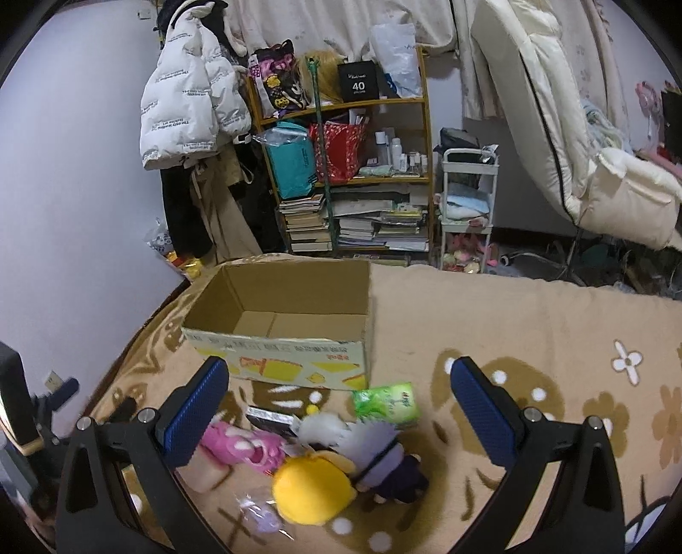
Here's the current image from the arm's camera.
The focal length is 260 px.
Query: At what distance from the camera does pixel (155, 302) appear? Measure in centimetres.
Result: 114.7 cm
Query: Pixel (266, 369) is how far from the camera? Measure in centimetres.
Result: 32.3 cm
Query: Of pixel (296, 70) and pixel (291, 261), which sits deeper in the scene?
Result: pixel (296, 70)
